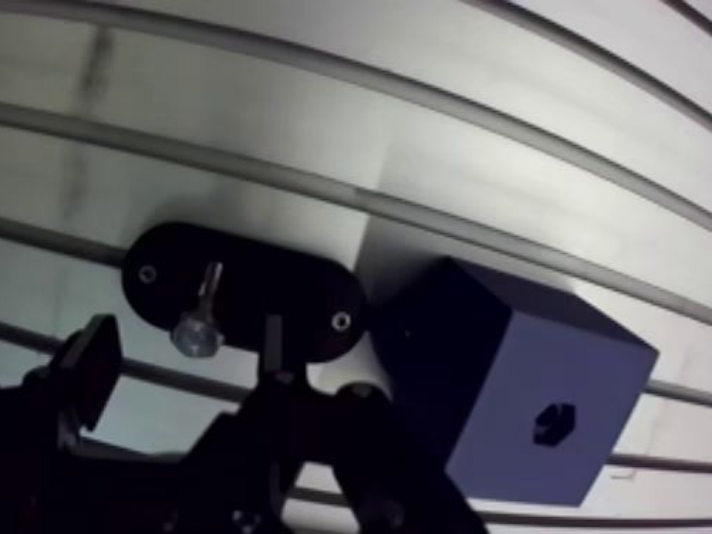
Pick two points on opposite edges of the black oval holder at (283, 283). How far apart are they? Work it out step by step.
Real span ≈ 10.5 cm
Opposite edges: (122, 263), (365, 324)
Apparent span = √((365 − 122)² + (324 − 263)²) = 251 px
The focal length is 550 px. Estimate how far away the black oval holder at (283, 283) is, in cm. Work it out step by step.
Distance from the camera = focal length × real span / apparent span = 550 × 10.5 / 251 = 23.0 cm
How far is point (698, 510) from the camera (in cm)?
29.5
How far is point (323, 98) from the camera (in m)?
0.21
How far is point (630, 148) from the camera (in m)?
0.22
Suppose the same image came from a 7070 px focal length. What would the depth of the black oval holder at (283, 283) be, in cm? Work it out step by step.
Distance from the camera = focal length × real span / apparent span = 7070 × 10.5 / 251 = 295.8 cm
